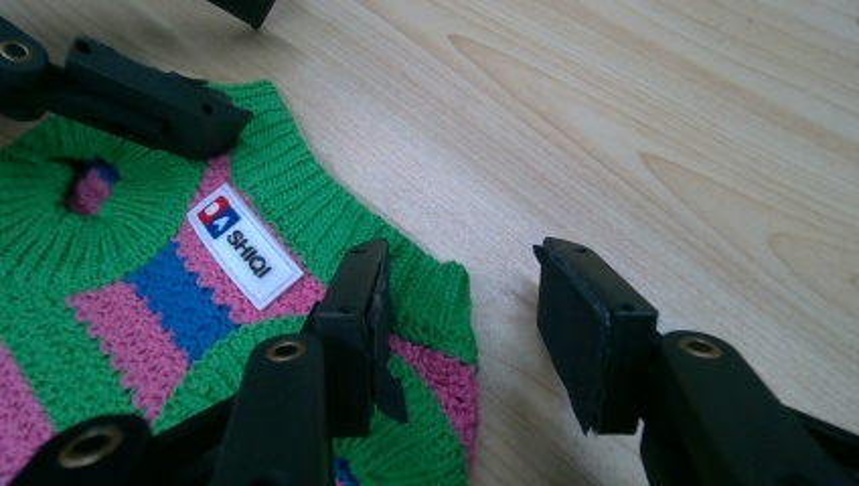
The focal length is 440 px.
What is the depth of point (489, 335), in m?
0.108
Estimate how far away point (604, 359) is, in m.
0.066
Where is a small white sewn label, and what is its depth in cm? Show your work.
Position in the image: (244, 244)
Edge pixels: (219, 266), (265, 227)
Size in the image = √((265 - 219)² + (266 - 227)²) = 60 px
True size ≈ 1.4 cm
Distance from the camera = focal length · true size / size in the image = 440 · 1.4 / 60 = 10.3 cm
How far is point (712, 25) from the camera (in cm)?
15.1
